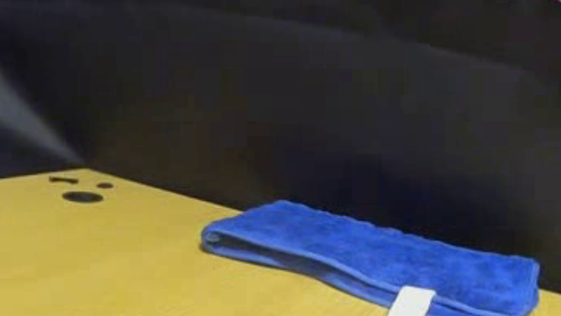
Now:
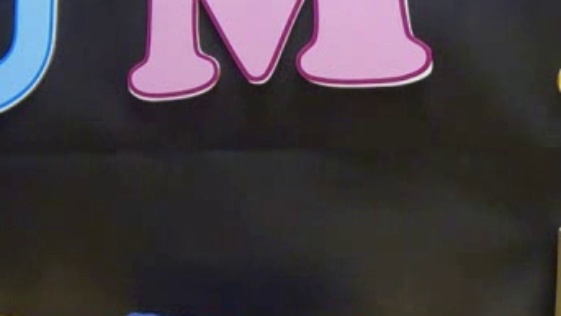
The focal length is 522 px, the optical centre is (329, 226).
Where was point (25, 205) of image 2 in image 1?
[186, 68]
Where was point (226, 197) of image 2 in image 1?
[434, 102]
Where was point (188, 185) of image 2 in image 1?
[394, 81]
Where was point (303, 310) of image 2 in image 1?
[467, 232]
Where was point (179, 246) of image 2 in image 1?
[362, 144]
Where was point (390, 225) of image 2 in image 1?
out of view
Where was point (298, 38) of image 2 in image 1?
out of view
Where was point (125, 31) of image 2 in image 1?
out of view
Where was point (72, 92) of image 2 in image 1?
out of view
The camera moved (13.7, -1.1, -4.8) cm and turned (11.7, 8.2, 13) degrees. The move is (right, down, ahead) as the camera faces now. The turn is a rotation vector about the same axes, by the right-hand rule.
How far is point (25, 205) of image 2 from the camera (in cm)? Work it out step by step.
Same point in image 1: (186, 68)
Lens distortion: too large to triangulate
Estimated depth ≈ 67.5 cm
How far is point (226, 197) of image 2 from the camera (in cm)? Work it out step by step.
Same point in image 1: (434, 102)
Lens distortion: too large to triangulate
Estimated depth ≈ 63.5 cm
